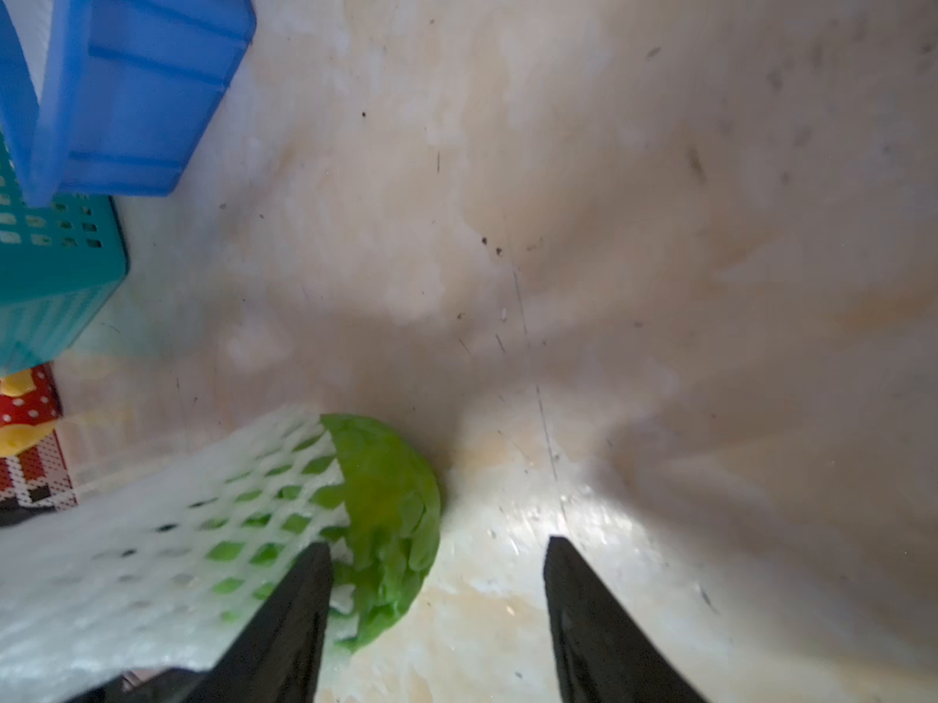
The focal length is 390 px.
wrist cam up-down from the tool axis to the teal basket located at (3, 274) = Up: 0.9 in.
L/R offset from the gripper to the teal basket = Left: 9.6 in.
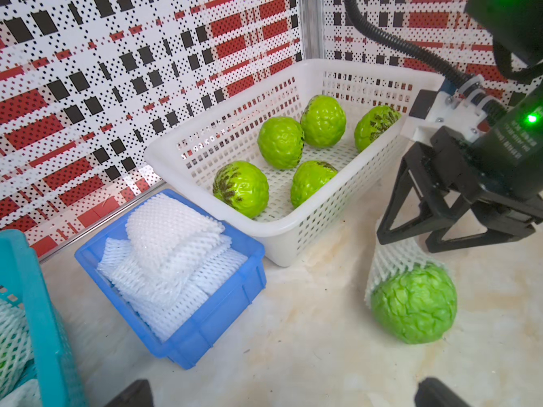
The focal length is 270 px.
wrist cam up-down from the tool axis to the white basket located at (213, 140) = Up: 1.0 in.
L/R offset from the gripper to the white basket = Left: 4.2 in.
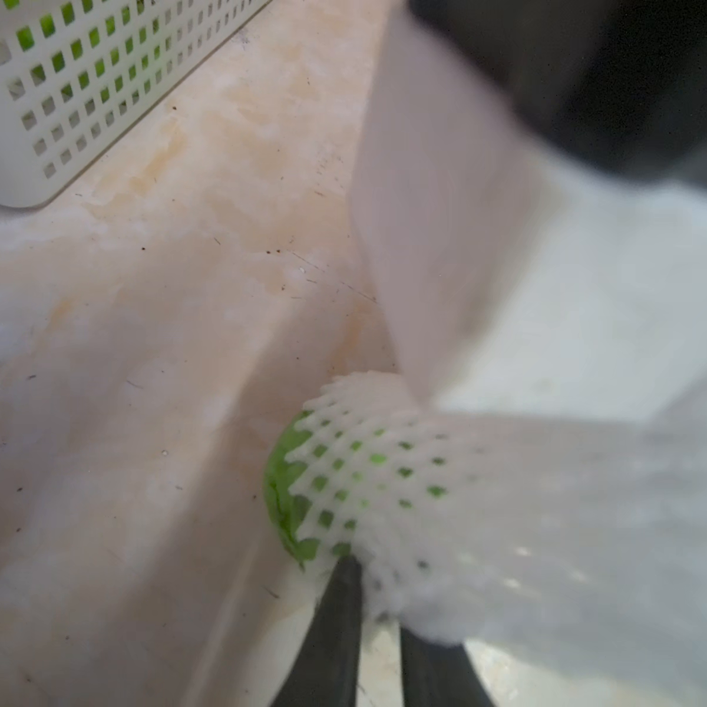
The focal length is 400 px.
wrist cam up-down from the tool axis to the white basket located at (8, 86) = Up: 4.1 in.
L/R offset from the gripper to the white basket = Left: 5.5 in.
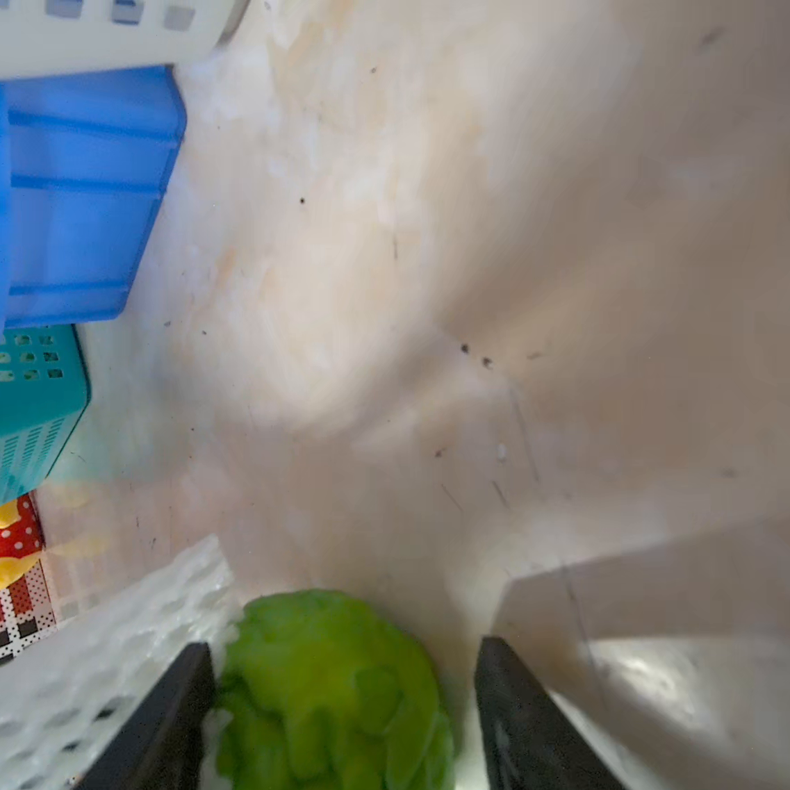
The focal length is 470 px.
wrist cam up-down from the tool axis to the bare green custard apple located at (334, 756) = Down: 0.2 in.
